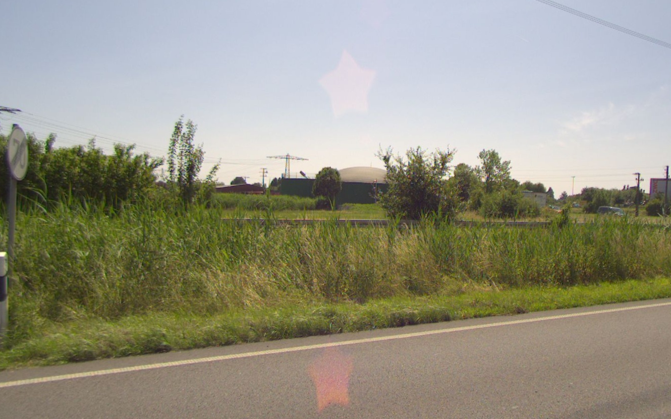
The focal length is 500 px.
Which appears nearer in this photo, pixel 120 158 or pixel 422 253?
pixel 422 253

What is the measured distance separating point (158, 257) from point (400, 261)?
15.0 ft

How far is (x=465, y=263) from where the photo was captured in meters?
11.1

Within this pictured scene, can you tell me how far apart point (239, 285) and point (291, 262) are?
116 centimetres

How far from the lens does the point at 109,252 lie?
797cm

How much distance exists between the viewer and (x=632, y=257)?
12.7 meters

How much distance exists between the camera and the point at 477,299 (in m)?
8.30

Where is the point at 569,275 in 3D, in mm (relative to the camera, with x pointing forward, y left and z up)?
(11494, -5546, -1510)

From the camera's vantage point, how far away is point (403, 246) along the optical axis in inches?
400

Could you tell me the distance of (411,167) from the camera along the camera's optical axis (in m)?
20.2

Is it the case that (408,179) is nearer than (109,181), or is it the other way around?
(109,181)

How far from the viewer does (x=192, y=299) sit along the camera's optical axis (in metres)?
7.79

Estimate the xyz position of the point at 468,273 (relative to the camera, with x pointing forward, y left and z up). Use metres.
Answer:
(11.01, -3.00, -1.38)

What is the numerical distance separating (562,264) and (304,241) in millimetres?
6380

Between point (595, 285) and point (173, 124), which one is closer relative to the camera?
point (595, 285)

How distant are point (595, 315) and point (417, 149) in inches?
525

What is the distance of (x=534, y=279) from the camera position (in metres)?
11.2

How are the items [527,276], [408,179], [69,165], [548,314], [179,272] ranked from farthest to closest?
1. [408,179]
2. [69,165]
3. [527,276]
4. [179,272]
5. [548,314]

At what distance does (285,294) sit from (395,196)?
12939 mm

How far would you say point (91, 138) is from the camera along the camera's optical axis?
1429 centimetres

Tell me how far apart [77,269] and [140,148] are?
9.00 meters

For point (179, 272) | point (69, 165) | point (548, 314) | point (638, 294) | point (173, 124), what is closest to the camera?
point (548, 314)

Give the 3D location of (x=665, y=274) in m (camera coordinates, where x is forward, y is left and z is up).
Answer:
(11.95, -8.22, -1.54)
